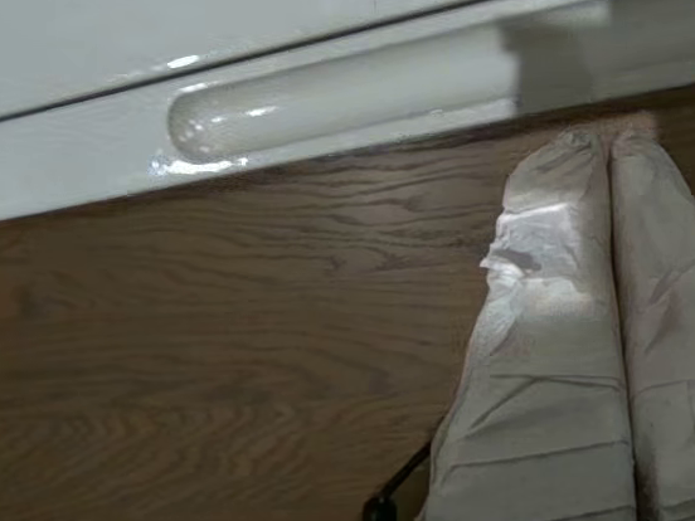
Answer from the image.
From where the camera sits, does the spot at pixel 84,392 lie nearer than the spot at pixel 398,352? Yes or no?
No.

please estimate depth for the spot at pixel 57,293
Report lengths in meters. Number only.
1.033

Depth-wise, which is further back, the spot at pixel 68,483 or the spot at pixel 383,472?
spot at pixel 68,483

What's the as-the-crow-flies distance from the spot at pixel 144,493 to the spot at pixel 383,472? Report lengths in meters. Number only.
0.318

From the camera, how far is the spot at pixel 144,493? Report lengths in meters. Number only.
1.051

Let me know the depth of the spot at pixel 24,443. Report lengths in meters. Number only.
1.116

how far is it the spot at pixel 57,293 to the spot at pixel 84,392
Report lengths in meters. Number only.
0.120

